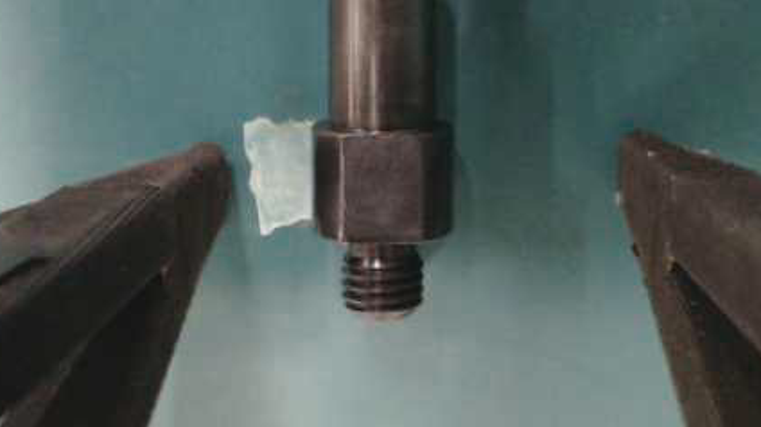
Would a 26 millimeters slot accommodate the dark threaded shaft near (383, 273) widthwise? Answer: Yes
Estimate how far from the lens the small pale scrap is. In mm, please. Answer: 168 millimeters
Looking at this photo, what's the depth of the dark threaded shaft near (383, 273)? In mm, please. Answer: 158 millimeters
